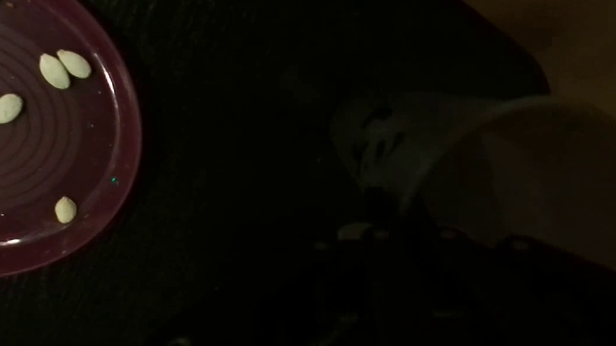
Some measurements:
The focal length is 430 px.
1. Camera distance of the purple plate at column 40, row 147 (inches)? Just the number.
10.3
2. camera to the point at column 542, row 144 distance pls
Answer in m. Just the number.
0.184
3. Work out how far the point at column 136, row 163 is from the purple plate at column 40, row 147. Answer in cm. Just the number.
5.7
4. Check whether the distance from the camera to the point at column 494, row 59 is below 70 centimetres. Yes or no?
yes
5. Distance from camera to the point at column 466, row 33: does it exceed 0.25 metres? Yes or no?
yes
